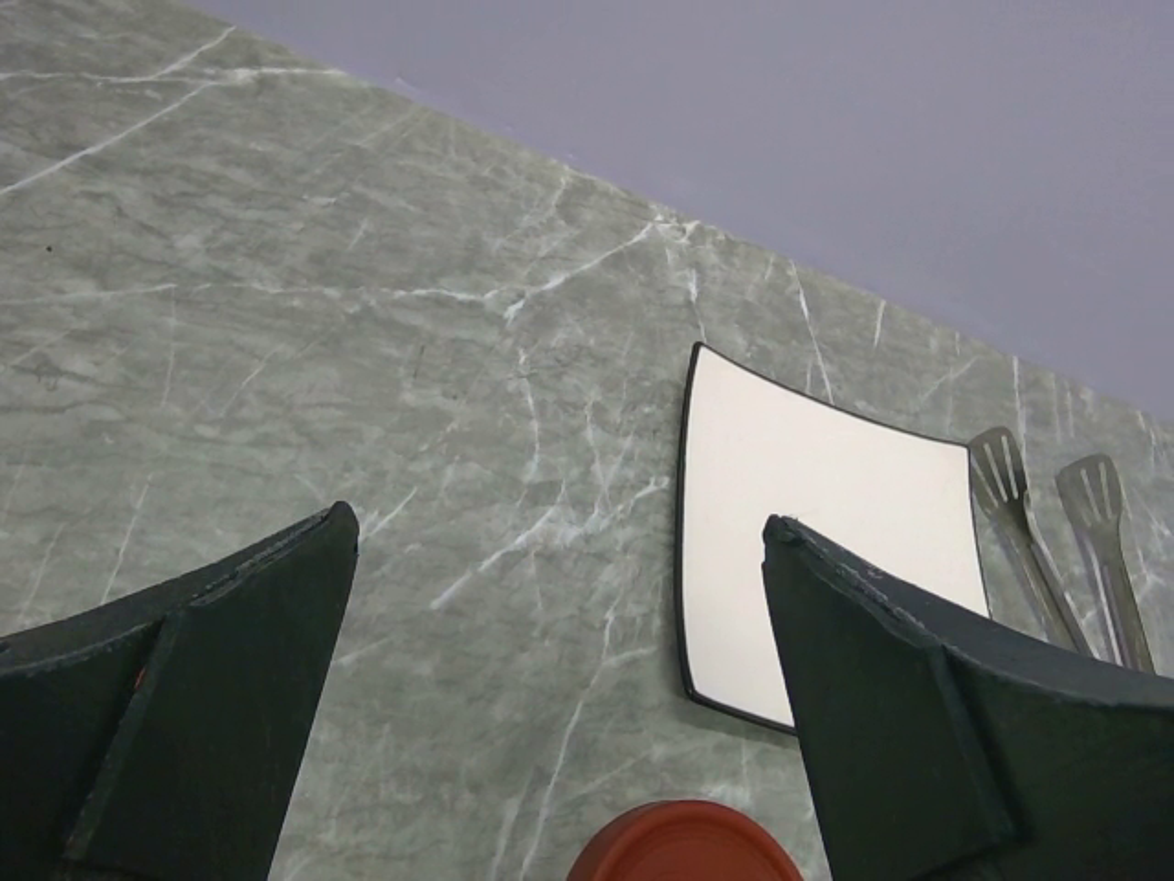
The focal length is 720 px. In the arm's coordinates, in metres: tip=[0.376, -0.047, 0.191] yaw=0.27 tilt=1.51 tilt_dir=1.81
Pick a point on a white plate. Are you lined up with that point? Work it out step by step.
White plate: pixel (767, 450)
Spot straight below the gripper: (387, 727)
Offset right in the picture ≈ 0.187 m
Offset up in the picture ≈ 0.172 m
Picture right, in the arm's axes = (cos(yaw), sin(yaw)) = (cos(0.27), sin(0.27)) = (0.964, 0.267)
Picture up, in the arm's axes = (-sin(yaw), cos(yaw)) = (-0.267, 0.964)
Move = offset right * picture right + offset up * picture up = 0.187 * (0.964, 0.267) + 0.172 * (-0.267, 0.964) = (0.134, 0.216) m
New position = tip + move = (0.376, -0.047) + (0.134, 0.216) = (0.510, 0.169) m
Length of the move = sqrt(0.134^2 + 0.216^2) = 0.254 m
Lined up (within 0.02 m)? 0.254 >= 0.02, so no
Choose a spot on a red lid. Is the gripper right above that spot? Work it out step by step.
Red lid: pixel (666, 839)
Spot straight below the gripper: (387, 727)
Offset right in the picture ≈ 0.114 m
Offset up in the picture ≈ -0.034 m
Picture right, in the arm's axes = (cos(yaw), sin(yaw)) = (cos(0.27), sin(0.27)) = (0.964, 0.267)
Picture up, in the arm's axes = (-sin(yaw), cos(yaw)) = (-0.267, 0.964)
Move = offset right * picture right + offset up * picture up = 0.114 * (0.964, 0.267) + (-0.034) * (-0.267, 0.964) = (0.119, -0.002) m
New position = tip + move = (0.376, -0.047) + (0.119, -0.002) = (0.495, -0.049) m
Length of the move = sqrt(0.119^2 + (-0.002)^2) = 0.119 m
Lined up (within 0.02 m)? 0.119 >= 0.02, so no
